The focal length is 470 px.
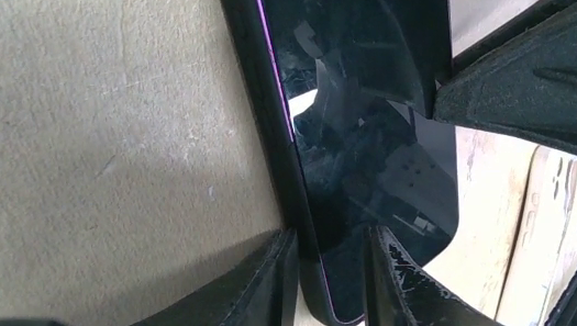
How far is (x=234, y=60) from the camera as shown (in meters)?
0.127

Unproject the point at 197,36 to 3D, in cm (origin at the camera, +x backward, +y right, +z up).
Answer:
(-11.9, -2.2, 3.1)

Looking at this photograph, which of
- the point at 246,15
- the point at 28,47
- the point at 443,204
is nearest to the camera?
the point at 28,47

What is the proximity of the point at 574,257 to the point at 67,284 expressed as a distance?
460mm

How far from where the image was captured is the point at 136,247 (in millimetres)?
121

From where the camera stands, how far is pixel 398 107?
152 millimetres

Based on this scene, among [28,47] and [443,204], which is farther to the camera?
[443,204]

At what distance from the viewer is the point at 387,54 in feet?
0.467

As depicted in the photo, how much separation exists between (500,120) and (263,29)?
3.40 inches

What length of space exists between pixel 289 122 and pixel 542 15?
92mm

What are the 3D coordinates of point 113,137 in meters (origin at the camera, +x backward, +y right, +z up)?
(-0.111, -0.038, 0.006)

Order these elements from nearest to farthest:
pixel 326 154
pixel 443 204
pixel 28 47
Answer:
pixel 28 47, pixel 326 154, pixel 443 204

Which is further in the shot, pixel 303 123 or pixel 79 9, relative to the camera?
pixel 303 123

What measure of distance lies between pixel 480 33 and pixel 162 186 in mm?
164

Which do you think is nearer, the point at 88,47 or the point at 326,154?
the point at 88,47

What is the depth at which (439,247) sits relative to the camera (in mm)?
189

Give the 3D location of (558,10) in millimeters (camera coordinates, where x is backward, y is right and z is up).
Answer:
(-140, 87, 49)

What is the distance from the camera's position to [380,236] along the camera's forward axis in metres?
0.129

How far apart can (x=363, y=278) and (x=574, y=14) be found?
107 millimetres

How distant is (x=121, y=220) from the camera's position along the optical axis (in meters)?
0.117

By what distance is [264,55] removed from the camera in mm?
121

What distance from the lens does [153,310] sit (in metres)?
0.128

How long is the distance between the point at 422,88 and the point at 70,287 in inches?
4.56
